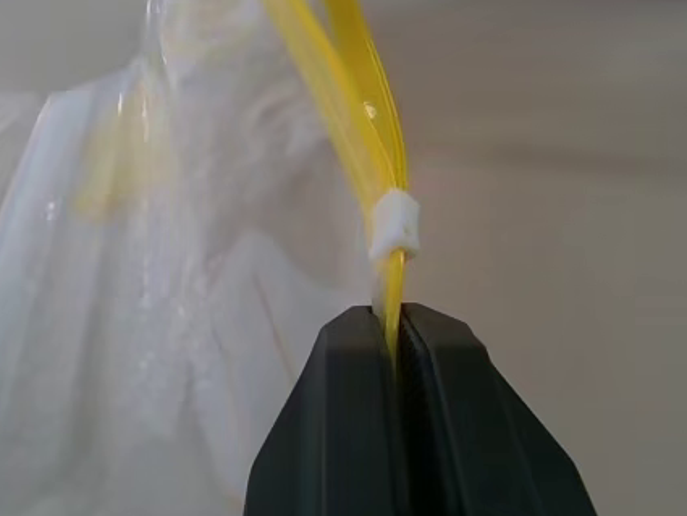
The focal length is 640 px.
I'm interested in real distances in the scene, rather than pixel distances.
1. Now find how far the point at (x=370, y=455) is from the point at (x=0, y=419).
roughly 0.125 meters
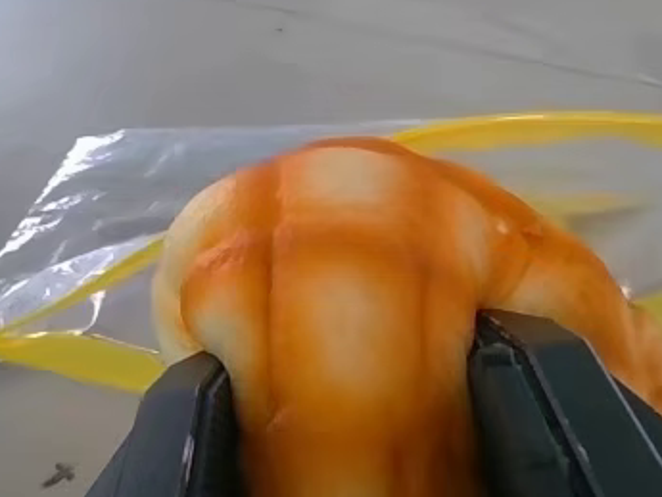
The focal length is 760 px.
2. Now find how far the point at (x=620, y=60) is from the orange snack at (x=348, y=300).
roughly 0.211 meters
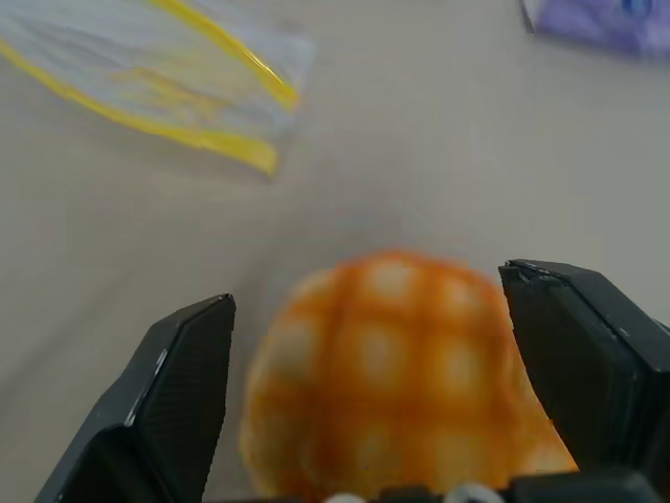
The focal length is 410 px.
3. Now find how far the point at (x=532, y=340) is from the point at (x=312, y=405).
roughly 0.048 meters
